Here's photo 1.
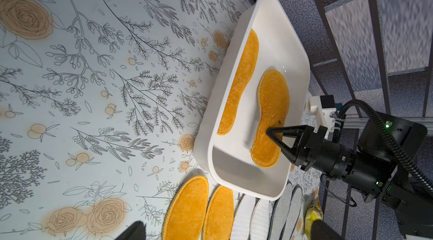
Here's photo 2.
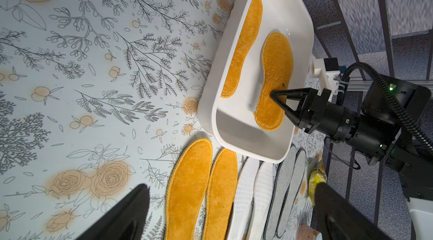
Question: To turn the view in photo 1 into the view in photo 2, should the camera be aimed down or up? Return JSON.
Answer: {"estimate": "down"}

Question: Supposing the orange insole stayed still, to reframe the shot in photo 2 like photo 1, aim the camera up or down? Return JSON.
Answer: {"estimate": "up"}

